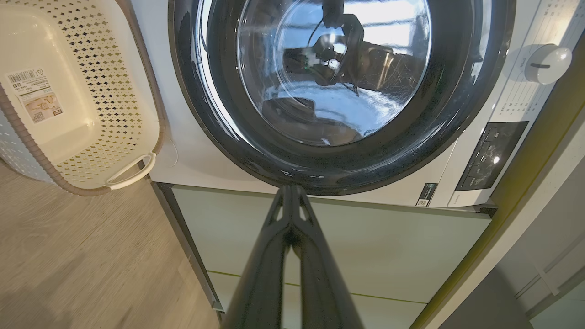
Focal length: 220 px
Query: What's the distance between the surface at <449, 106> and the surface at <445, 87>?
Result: 0.030 m.
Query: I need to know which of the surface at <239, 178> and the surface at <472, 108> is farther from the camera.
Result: The surface at <239, 178>.
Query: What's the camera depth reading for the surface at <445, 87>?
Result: 0.333 m.
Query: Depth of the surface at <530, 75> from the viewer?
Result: 0.311 m.
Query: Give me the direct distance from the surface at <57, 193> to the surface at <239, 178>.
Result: 0.336 m.
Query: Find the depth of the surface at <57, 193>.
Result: 0.386 m.
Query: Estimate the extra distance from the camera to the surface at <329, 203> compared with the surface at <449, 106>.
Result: 0.171 m.
